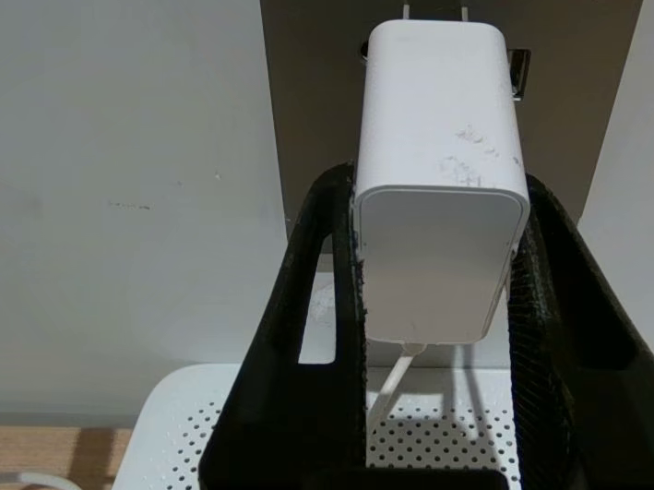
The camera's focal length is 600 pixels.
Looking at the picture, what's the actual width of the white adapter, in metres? Around 0.029 m
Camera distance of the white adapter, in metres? Around 0.104 m
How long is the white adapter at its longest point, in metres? Around 0.069 m
